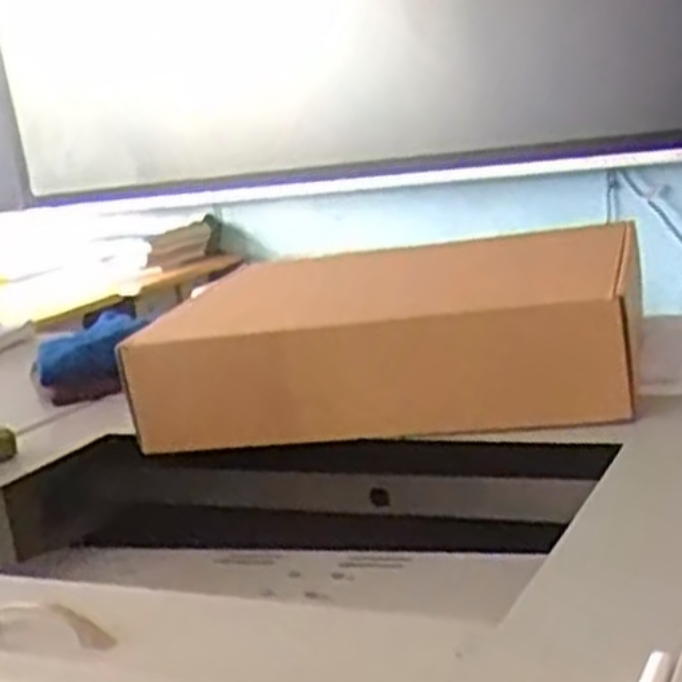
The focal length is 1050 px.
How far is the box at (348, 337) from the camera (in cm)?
80.6
